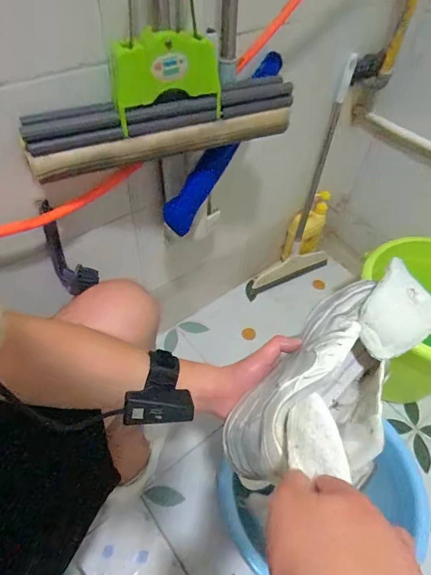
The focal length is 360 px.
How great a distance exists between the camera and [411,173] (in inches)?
35.45

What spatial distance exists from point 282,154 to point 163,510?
2.929 ft

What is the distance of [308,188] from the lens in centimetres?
102.5

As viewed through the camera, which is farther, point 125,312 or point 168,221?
point 168,221

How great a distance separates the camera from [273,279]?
110.7 centimetres

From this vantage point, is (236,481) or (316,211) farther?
(316,211)

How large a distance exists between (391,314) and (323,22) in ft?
2.45

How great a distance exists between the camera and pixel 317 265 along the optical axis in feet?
3.78

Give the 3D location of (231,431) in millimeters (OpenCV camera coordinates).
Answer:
(18, 163, 411)

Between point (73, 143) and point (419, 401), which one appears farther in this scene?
point (419, 401)

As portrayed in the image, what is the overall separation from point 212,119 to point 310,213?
2.052 ft

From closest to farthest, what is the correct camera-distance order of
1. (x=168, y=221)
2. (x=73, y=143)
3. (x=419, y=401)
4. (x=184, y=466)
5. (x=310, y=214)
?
(x=73, y=143) < (x=168, y=221) < (x=184, y=466) < (x=419, y=401) < (x=310, y=214)

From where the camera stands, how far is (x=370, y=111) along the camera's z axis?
35.34 inches

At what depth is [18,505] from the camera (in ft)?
1.43

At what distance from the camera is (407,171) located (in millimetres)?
903

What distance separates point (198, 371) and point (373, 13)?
0.83 meters

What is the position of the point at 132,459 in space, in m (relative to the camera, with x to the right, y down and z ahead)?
(-0.162, 0.337, 0.714)

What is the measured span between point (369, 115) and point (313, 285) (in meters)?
0.49

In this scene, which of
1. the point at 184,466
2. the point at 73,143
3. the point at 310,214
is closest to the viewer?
the point at 73,143

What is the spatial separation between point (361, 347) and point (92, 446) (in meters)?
0.37

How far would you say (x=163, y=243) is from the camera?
2.455 feet

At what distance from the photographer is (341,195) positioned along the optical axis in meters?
1.08

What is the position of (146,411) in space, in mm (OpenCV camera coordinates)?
(-70, 125, 369)
